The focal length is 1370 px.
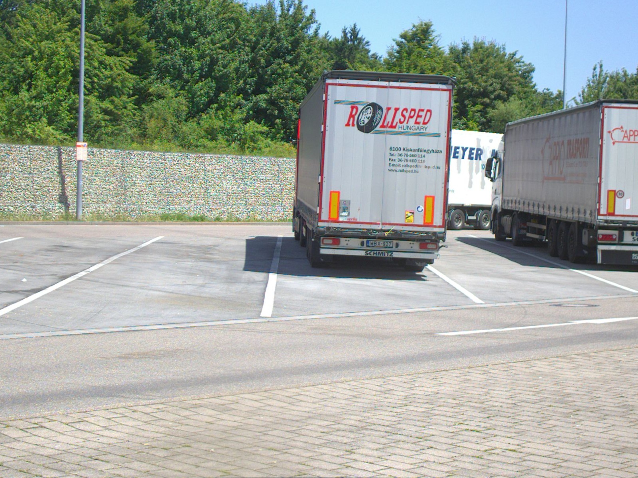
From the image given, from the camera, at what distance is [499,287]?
25.6 m

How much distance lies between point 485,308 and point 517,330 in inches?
163

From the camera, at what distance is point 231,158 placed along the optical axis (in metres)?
53.7

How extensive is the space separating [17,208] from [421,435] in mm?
39506

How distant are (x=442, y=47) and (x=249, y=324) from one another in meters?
54.1

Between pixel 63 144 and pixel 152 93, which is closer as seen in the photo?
pixel 63 144

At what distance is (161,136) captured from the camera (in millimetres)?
53770

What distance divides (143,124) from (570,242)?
2313cm

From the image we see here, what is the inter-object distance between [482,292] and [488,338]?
28.0 feet

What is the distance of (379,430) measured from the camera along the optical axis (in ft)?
28.2

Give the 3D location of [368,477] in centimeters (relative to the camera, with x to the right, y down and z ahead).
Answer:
(26, 125, 721)

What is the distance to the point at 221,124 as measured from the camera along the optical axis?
5607 cm

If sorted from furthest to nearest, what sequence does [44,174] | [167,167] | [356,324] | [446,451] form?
[167,167] → [44,174] → [356,324] → [446,451]

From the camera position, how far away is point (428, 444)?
321 inches

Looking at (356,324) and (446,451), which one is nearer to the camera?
(446,451)

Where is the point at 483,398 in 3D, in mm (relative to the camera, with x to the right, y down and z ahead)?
(1210, 1165, 10047)

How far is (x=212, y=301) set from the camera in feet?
69.2

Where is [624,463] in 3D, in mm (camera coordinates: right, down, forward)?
(1724, 1260, 7743)

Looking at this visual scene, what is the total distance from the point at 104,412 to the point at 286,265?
821 inches

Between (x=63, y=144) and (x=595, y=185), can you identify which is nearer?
(x=595, y=185)

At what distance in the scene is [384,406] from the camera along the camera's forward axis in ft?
31.5

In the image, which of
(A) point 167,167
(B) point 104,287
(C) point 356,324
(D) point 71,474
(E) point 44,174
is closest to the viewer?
(D) point 71,474

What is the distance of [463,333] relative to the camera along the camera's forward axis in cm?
1658
